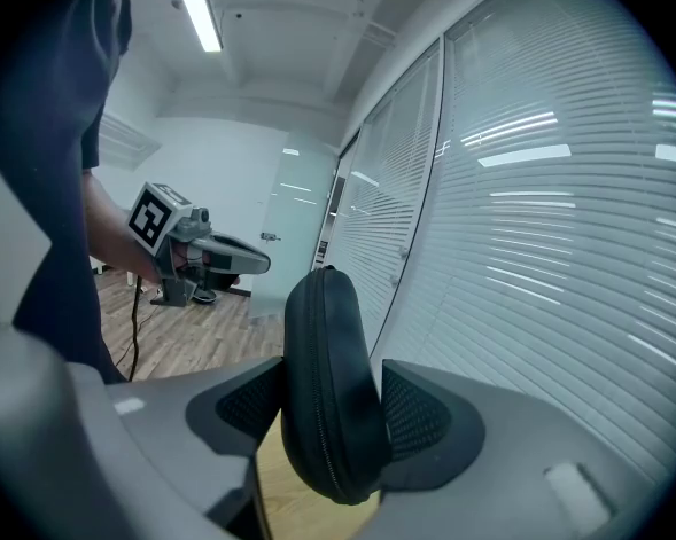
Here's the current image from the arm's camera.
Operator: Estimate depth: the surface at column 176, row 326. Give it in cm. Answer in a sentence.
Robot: The surface at column 176, row 326 appears at a camera distance of 135 centimeters.
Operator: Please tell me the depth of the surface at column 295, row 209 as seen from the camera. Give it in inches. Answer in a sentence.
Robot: From the viewpoint of this photo, the surface at column 295, row 209 is 91 inches away.
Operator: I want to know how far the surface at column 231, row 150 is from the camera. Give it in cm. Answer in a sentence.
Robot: The distance between the lens and the surface at column 231, row 150 is 194 centimeters.
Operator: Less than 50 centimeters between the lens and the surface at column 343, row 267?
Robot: No.
